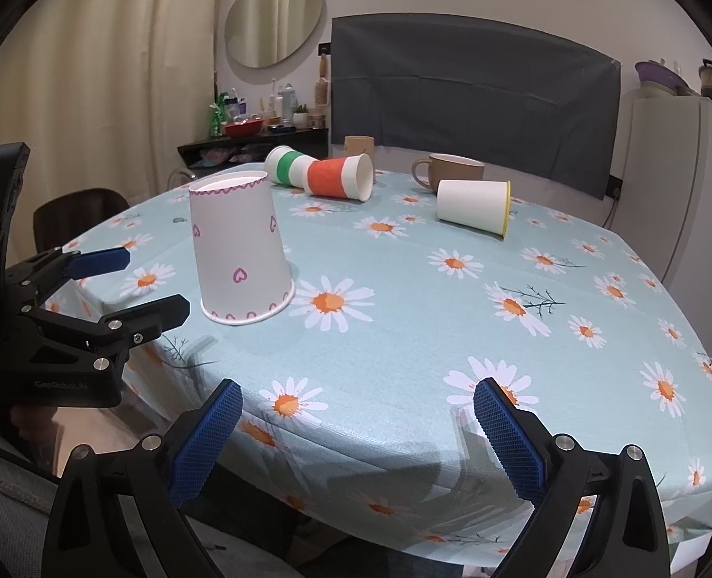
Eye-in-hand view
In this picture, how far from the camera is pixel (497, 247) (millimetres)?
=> 313 millimetres.
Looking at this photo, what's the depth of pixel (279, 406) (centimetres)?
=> 13.8 centimetres.
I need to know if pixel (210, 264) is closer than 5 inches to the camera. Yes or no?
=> No.
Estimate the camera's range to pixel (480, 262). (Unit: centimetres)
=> 27.8 centimetres.
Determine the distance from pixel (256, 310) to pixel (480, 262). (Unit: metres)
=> 0.219 metres.
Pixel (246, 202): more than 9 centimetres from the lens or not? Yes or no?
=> Yes.
